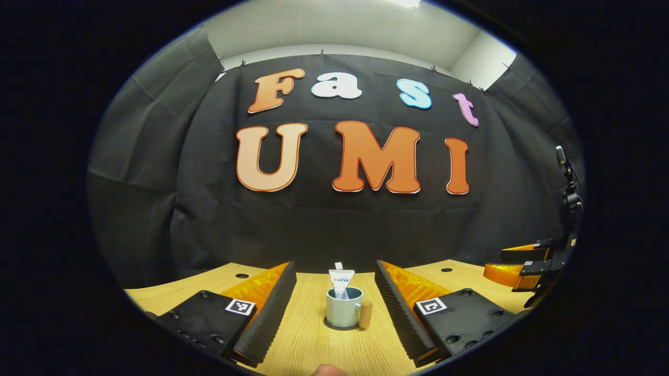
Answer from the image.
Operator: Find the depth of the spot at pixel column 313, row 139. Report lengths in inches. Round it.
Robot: 26 in, roughly.
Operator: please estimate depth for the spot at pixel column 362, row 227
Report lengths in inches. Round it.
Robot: It's roughly 26 in from the lens.
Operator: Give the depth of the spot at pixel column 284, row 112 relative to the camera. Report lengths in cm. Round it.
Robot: I'd estimate 65 cm.
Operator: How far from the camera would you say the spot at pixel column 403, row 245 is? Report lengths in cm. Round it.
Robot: Looks like 68 cm.
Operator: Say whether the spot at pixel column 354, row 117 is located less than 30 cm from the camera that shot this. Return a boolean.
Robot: false
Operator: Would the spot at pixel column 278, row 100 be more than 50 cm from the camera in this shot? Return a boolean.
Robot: true
